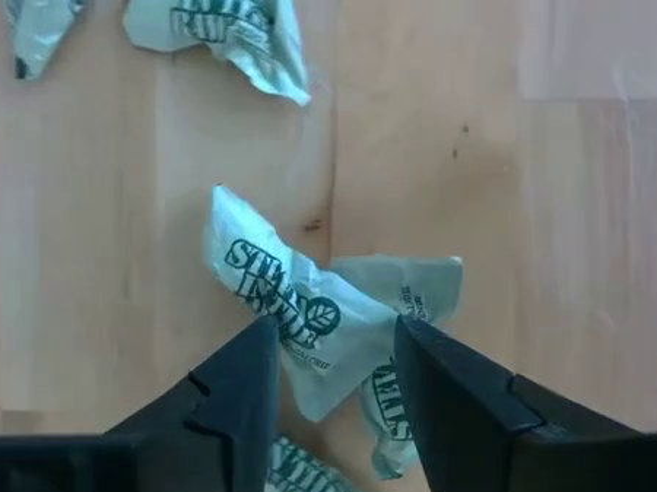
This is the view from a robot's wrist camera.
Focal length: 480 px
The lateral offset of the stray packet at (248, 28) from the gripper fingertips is 2.2 cm to the left.
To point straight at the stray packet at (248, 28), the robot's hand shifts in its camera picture up.
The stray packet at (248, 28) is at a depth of 10.5 cm.
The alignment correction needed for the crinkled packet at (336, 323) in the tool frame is 0.3 cm to the left and 0.8 cm up.
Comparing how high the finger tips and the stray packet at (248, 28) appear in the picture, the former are lower.
